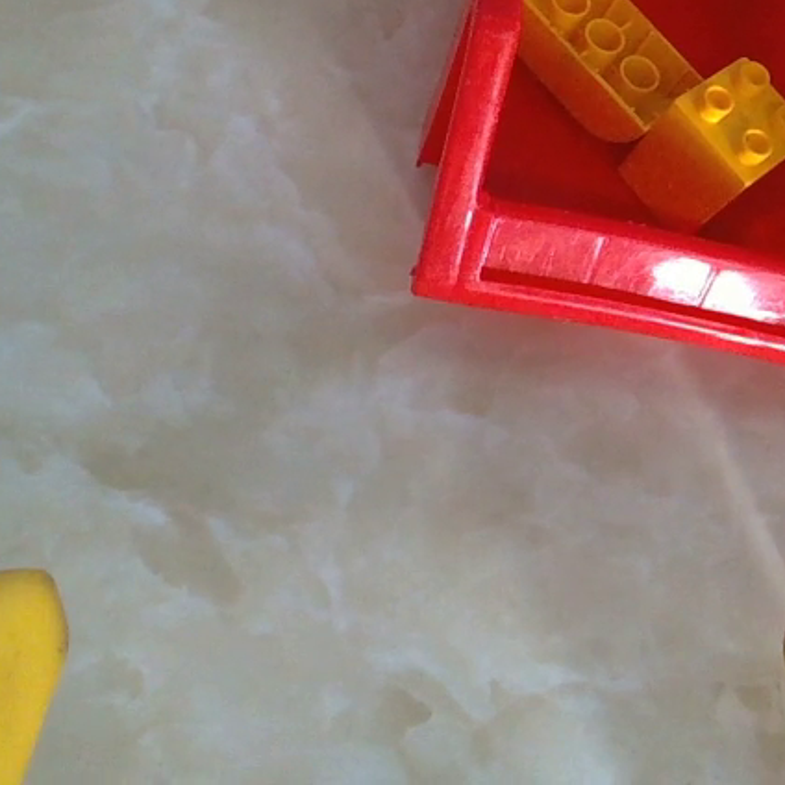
Sweeping your eyes across this photo in one direction, from which side, right or left, should you start so that the yellow lego located at (x=730, y=128) is seen before the yellow plastic brick located at (x=593, y=49)?
right

Suppose the camera were aimed squarely at the yellow lego located at (x=730, y=128). Which way, left or right, should it pan to center the yellow plastic brick located at (x=593, y=49)?
left

